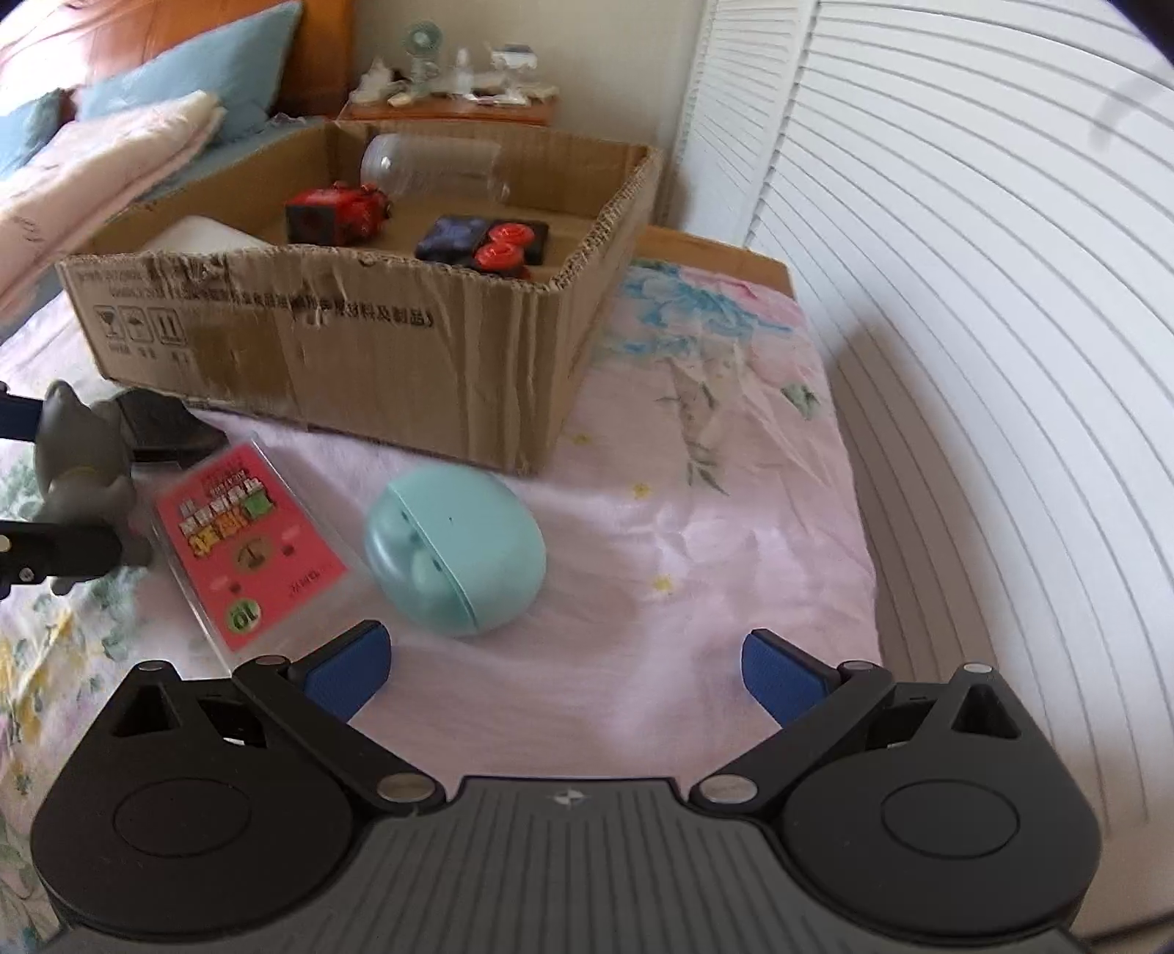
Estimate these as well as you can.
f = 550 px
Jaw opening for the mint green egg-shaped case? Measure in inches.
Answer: about 2.0 inches
